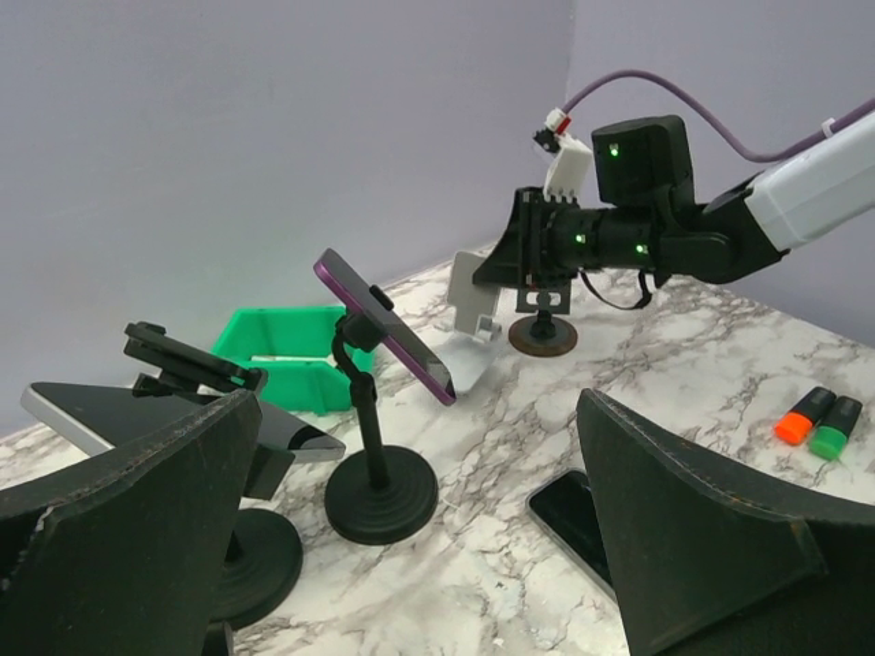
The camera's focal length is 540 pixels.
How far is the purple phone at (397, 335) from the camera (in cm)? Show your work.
Real size ≈ 14.5 cm
Endpoints: (320, 258), (454, 392)
Apparent size = √((454 − 320)² + (392 − 258)²) = 190 px
Distance = focal length × real size / apparent size = 540 × 14.5 / 190 = 41.2 cm
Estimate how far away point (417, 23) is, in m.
0.725
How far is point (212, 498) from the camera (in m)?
0.118
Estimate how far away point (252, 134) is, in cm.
65.8
